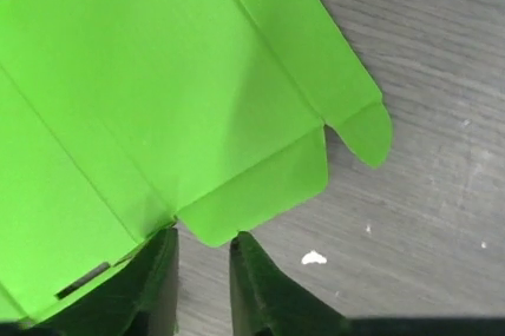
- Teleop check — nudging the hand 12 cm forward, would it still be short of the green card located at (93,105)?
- no
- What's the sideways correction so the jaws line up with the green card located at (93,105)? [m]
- 0.048 m to the left, roughly.
